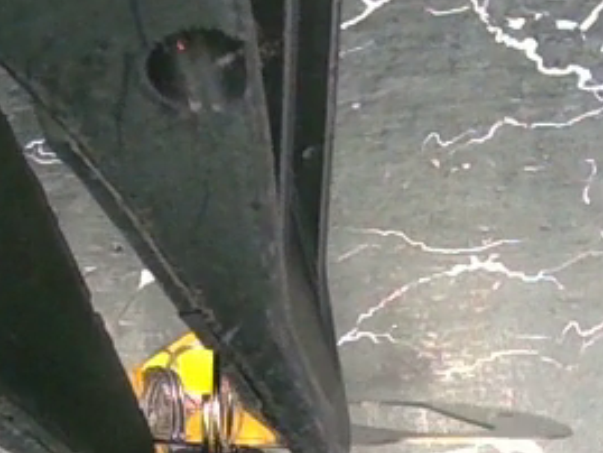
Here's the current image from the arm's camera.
[INFO] the spot at pixel (518, 122) distance to camera: 303 mm
[INFO] the spot at pixel (214, 232) depth: 97 mm
[INFO] the spot at pixel (474, 182) behind the spot at pixel (101, 12) (depth): 229 mm
[INFO] estimated 3D distance, the spot at pixel (379, 193) to the spot at pixel (216, 30): 226 mm
[INFO] estimated 3D distance, the spot at pixel (214, 232) to the spot at pixel (518, 122): 221 mm
[INFO] the spot at pixel (379, 193) distance from lens: 300 mm
[INFO] the spot at pixel (117, 79) depth (from camera): 78 mm
[INFO] the spot at pixel (216, 30) camera depth: 76 mm
